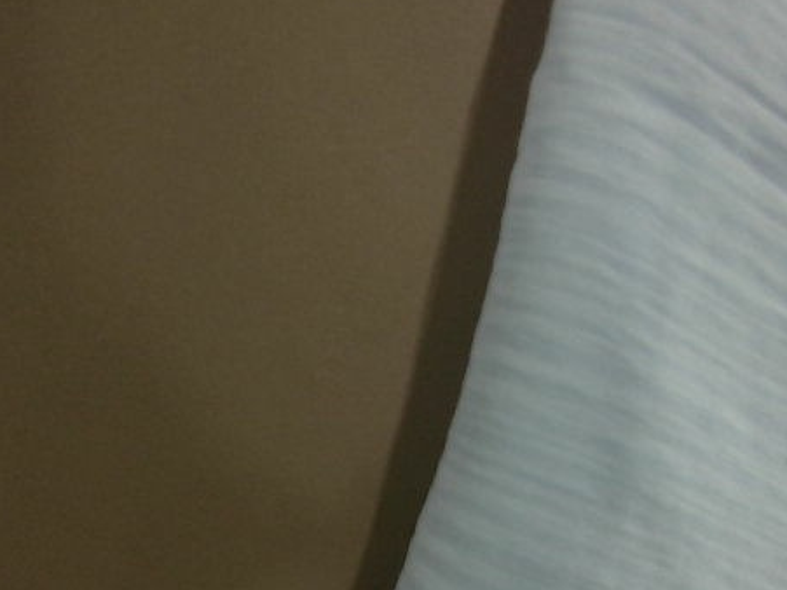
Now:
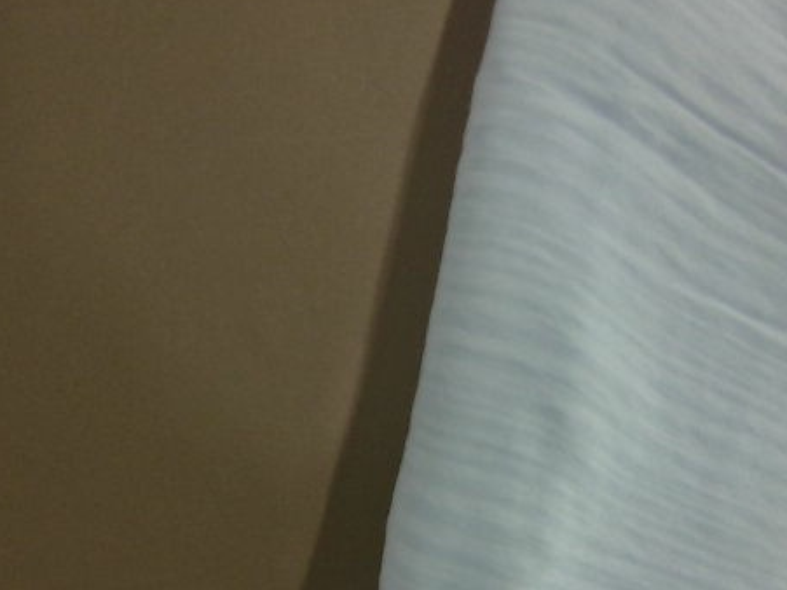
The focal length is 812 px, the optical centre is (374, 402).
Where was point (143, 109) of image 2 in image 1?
[177, 113]
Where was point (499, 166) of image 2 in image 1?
[563, 173]
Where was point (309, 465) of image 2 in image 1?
[355, 499]
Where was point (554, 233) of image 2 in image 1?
[623, 245]
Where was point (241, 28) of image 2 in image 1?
[283, 25]
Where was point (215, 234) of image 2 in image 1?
[254, 249]
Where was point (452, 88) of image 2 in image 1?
[511, 88]
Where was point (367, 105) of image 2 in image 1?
[419, 107]
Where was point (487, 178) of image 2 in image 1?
[550, 187]
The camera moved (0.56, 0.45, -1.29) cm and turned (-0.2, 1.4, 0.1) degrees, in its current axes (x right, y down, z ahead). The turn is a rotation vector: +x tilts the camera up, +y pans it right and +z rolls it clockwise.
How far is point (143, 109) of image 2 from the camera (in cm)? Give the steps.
Match in image 1: (177, 113)
Lens distortion: small
Corrected for the turn = (177, 113) rotated by (0.2, -1.4, -0.1) degrees = (155, 108)
Disparity in x = 155 - 143 = 12 px
Pixels from centre = 155 - 374 = -219 px
Depth = (focal length * move right - pixels from centre * move ahead) / disparity = (812 * 0.56 - (-219) * (-1.29)) / 12 = (454.72 - 282.51) / 12 = 172.21 / 12 = 14.4 cm
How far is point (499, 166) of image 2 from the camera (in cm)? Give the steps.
Match in image 1: (563, 173)
Lens distortion: small
Corrected for the turn = (563, 173) rotated by (0.2, -1.4, -0.1) degrees = (542, 171)
Disparity in x = 542 - 499 = 43 px
Pixels from centre = 542 - 374 = 168 px
Depth = (focal length * move right - pixels from centre * move ahead) / disparity = (812 * 0.56 - 168 * (-1.29)) / 43 = (454.72 - (-216.72)) / 43 = 671.44 / 43 = 15.6 cm
